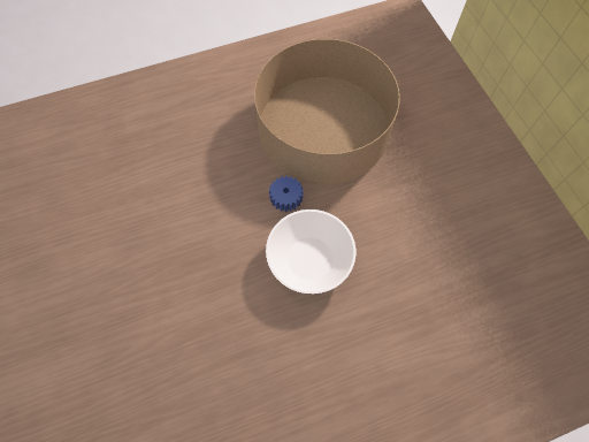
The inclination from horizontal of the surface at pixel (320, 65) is 90 deg.
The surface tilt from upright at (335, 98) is 90 deg.
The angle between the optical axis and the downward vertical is 25 deg.
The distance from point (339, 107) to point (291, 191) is 18 cm.
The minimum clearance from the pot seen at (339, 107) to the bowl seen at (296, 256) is 6 cm.
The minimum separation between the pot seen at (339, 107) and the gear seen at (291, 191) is 1 cm.
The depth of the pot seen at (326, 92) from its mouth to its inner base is 8 cm.
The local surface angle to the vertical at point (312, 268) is 90 deg.
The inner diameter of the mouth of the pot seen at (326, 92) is 20 cm.
